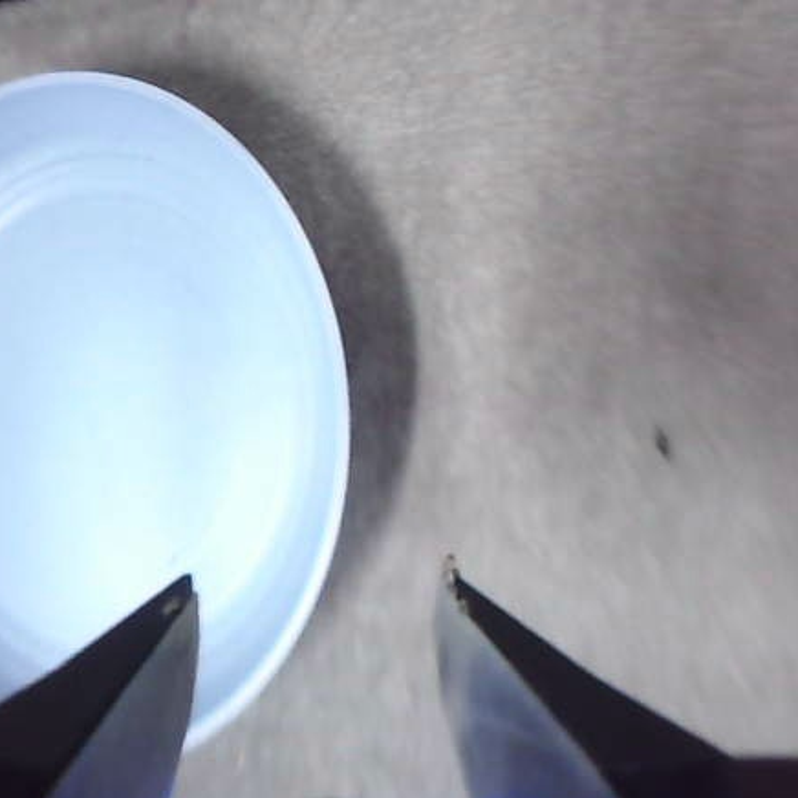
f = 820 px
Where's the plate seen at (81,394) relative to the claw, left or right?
left

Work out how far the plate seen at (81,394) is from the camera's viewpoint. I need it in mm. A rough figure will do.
around 274mm

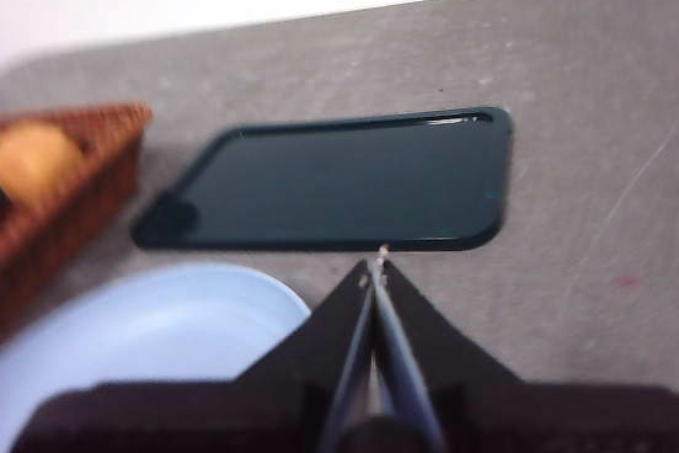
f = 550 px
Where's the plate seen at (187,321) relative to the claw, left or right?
left

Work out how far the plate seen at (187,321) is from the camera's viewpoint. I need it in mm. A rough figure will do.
around 333mm

